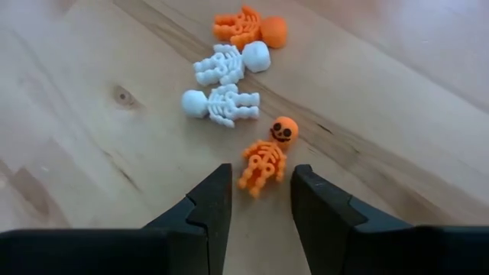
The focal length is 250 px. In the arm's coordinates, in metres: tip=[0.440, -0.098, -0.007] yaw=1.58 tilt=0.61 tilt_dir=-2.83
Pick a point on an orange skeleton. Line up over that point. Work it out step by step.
Orange skeleton: pixel (267, 156)
Going straight down, the gripper lands at: (266, 178)
Offset right in the image ~ 0.001 m
Offset up in the image ~ 0.008 m
Image right, in the arm's axes = (cos(yaw), sin(yaw)) = (cos(1.58), sin(1.58)) = (-0.009, 1.000)
Image up, in the arm's axes = (-sin(yaw), cos(yaw)) = (-1.000, -0.009)
Move = offset right * image right + offset up * image up = 0.001 * (-0.009, 1.000) + 0.008 * (-1.000, -0.009) = (-0.008, 0.001) m
Goal = tip + move = (0.440, -0.098) + (-0.008, 0.001) = (0.432, -0.097) m
Length of the move = sqrt((-0.008)**2 + 0.001**2) = 0.008 m
Lined up before moving (within 0.02 m)? 0.008 < 0.02, so yes
